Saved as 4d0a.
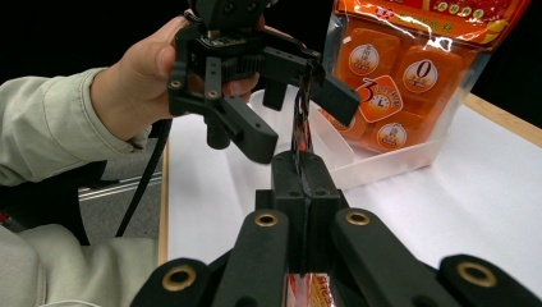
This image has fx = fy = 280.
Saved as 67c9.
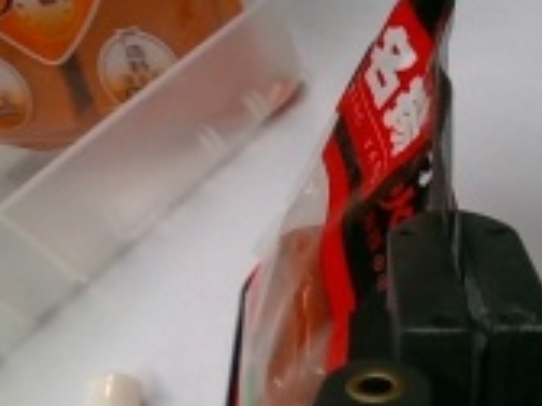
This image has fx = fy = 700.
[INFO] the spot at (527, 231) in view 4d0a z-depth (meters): 0.29
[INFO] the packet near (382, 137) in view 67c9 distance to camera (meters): 0.14
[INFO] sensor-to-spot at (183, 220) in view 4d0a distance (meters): 0.33
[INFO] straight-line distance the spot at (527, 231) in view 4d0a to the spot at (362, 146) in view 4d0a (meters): 0.19
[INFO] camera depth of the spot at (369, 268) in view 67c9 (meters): 0.13
